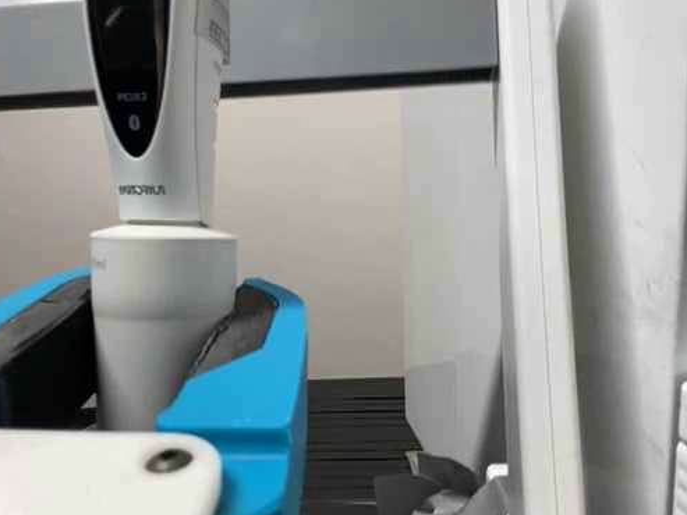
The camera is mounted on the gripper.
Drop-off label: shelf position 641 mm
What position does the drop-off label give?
The label gives a shelf position of 641 mm.

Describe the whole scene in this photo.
A gripper with bright blue fingers and dark pads is holding a white and grey device with a glossy black panel, which looks like an electronic pipette. Behind it are pale walls, a grey horizontal panel across the top and a dark streaked surface below. A white upright edge runs down the right side, with some crumpled-looking grey material near its base.

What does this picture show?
It shows a blue-fingered gripper holding what looks like a white electronic pipette in front of a pale, box-like enclosure.

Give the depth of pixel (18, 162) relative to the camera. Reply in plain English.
Relative to the camera, pixel (18, 162) sits at a depth of 95.1 cm.

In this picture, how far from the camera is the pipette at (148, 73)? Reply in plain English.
The pipette at (148, 73) sits 11.0 cm from the camera.

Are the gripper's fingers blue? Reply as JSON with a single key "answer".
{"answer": "yes"}

